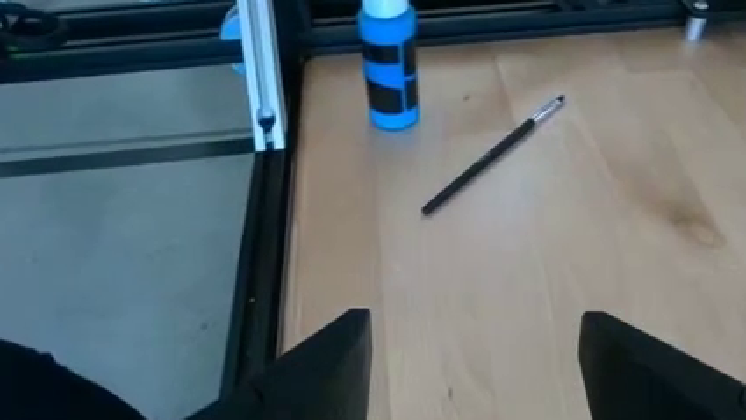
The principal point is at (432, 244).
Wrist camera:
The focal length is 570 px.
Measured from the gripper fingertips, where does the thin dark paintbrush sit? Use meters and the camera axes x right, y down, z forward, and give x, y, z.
(0.031, -0.070, 0.246)
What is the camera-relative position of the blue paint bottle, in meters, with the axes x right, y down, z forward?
(-0.023, -0.111, 0.330)
